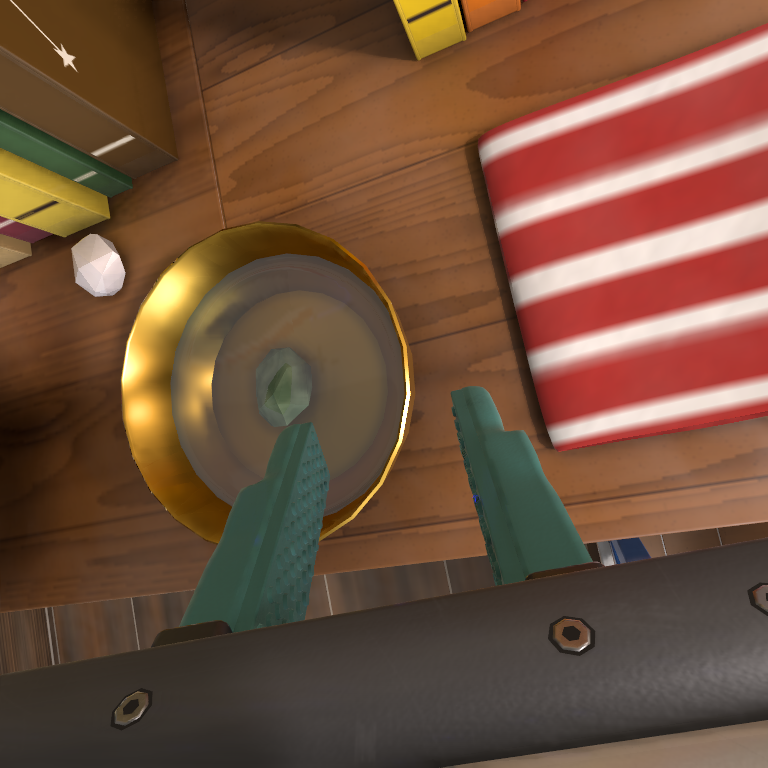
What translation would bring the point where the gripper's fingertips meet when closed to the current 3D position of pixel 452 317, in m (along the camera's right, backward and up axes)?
(0.033, -0.100, 0.048)

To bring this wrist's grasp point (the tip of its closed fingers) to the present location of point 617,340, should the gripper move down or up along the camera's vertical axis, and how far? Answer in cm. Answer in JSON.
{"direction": "up", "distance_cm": 3.4}

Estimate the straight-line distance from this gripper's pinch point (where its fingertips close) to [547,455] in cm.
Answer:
11.4

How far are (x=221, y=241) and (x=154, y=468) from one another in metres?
0.116

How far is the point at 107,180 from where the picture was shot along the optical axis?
304mm

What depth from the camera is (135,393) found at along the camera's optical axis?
25.7 centimetres

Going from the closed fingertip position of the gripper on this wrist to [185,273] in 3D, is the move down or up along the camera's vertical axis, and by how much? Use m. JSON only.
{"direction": "up", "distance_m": 0.070}

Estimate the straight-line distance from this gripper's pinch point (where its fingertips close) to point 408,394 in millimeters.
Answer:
55

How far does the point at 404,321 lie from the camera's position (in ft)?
0.852

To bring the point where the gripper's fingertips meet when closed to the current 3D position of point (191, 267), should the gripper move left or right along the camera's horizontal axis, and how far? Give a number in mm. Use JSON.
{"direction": "left", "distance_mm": 96}

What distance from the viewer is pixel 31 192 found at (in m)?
0.279

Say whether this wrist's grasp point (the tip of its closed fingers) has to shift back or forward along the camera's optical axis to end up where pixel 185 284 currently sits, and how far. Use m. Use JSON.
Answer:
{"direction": "forward", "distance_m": 0.106}

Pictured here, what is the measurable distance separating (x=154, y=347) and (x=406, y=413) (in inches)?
5.68

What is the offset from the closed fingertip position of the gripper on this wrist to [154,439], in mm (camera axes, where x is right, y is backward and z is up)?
(-119, -109, -13)

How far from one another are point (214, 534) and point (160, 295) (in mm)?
119

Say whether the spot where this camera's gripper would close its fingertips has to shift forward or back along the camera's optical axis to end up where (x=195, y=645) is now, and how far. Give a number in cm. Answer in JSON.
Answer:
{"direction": "back", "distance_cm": 8.7}

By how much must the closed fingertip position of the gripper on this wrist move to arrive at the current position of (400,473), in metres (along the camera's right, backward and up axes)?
(0.007, -0.106, -0.030)

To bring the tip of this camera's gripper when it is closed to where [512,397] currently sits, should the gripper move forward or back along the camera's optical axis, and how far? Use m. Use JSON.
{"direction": "forward", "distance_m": 0.090}

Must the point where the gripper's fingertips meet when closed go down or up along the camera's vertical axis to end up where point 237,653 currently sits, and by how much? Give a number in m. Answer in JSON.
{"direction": "down", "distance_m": 0.018}

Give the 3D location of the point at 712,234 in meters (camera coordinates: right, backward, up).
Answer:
(0.136, -0.211, 0.062)
